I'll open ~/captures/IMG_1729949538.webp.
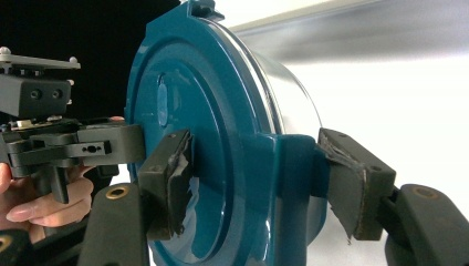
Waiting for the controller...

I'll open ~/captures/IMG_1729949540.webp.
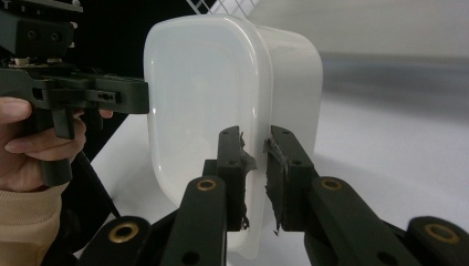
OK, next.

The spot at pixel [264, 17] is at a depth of 0.360 m.
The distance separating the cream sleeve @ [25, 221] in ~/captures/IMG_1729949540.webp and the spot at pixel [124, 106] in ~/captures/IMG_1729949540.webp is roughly 0.183 m.
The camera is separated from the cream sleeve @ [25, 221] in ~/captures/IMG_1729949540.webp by 0.242 m.
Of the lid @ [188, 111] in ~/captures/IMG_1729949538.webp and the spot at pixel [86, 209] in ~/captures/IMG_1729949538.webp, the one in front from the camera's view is the lid @ [188, 111] in ~/captures/IMG_1729949538.webp.
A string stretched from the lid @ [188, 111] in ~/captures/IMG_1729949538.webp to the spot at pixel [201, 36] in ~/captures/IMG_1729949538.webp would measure 0.030 m.
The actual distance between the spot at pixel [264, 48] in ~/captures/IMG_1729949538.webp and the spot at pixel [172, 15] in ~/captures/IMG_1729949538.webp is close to 0.145 m.
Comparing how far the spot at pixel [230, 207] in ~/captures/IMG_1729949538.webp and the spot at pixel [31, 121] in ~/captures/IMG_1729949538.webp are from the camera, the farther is the spot at pixel [31, 121] in ~/captures/IMG_1729949538.webp.
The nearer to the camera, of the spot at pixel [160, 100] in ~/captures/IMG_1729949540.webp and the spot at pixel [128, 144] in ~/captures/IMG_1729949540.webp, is the spot at pixel [160, 100] in ~/captures/IMG_1729949540.webp.
